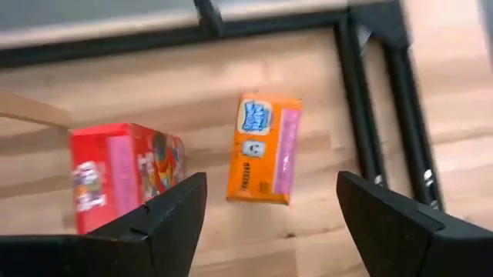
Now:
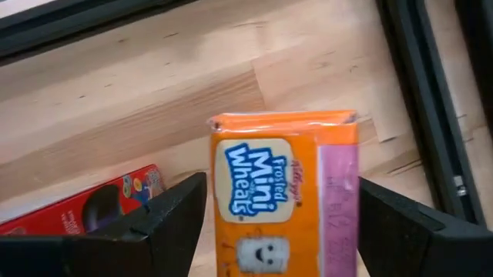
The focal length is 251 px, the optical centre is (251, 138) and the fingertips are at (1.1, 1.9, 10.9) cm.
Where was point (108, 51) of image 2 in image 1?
[165, 62]
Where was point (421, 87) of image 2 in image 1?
[358, 113]
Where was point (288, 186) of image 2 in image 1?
[268, 121]
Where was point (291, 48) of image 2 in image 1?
[282, 81]
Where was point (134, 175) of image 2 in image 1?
[172, 138]
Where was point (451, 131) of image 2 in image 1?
[376, 149]
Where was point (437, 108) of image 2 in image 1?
[367, 130]
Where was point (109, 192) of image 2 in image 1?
[162, 138]
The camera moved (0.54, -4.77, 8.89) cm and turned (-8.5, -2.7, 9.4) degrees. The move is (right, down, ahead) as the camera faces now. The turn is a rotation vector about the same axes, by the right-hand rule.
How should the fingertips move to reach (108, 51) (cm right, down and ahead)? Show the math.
In image 1: (165, 62)
Lens distortion: small
With the camera's turn undone = (165, 62) rotated by (8.5, 2.7, -9.4) degrees = (159, 36)
Disparity in x = 159 - 108 = 51 px
Pixels from centre = 159 - 251 = -92 px
Depth = (focal length × move right - pixels from centre × move ahead) / disparity = (251 × 0.54 - (-92) × 8.89) / 51 = (135.54 - (-817.88)) / 51 = 953.42 / 51 = 18.7 cm
Right of the camera ≈ -10.8 cm
Down from the camera ≈ -6.6 cm
Offset = (right, down, depth) - fingertips = (-10.8, -6.6, 18.7) - (1.1, 1.9, 10.9) = (-11.9, -8.5, 7.8) cm
Would the fingertips close on that exact spot? no
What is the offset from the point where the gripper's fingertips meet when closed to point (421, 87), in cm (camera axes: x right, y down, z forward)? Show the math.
In image 1: (358, 113)
Lens distortion: small
With the camera's turn undone = (358, 113) rotated by (8.5, 2.7, -9.4) degrees = (367, 54)
Disparity in x = 367 - 421 = -54 px
Pixels from centre = 367 - 251 = 116 px
Depth = (focal length × move right - pixels from centre × move ahead) / disparity = (251 × 0.54 - 116 × 8.89) / (-54) = (135.54 - 1031.24) / (-54) = -895.7 / (-54) = 16.6 cm
Right of the camera ≈ 11.4 cm
Down from the camera ≈ -3.5 cm
Offset = (right, down, depth) - fingertips = (11.4, -3.5, 16.6) - (1.1, 1.9, 10.9) = (10.3, -5.4, 5.7) cm
Would the fingertips close on that exact spot? no
